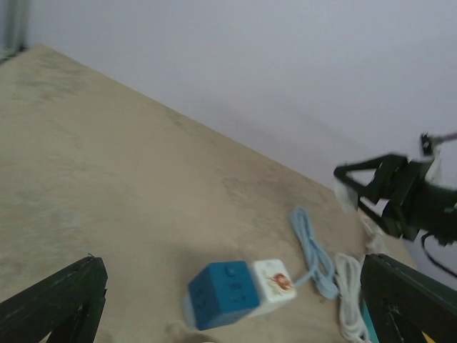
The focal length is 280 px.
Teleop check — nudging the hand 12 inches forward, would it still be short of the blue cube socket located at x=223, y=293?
nope
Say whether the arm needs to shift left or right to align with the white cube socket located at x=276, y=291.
right
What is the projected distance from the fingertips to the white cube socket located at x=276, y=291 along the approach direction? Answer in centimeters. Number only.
18.5
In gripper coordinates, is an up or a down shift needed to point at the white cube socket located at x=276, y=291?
down
